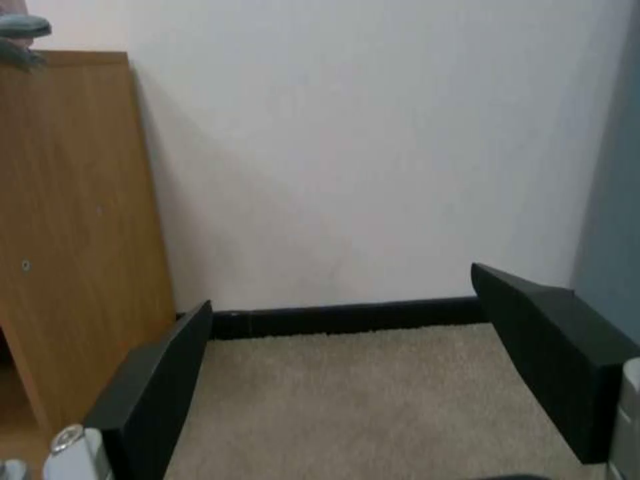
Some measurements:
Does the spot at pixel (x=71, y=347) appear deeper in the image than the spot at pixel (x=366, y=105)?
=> Nope
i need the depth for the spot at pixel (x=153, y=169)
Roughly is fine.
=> Around 60 cm.
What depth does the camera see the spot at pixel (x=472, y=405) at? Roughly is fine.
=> About 57 cm from the camera.
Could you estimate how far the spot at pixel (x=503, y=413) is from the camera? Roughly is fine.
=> It's 56 cm away.
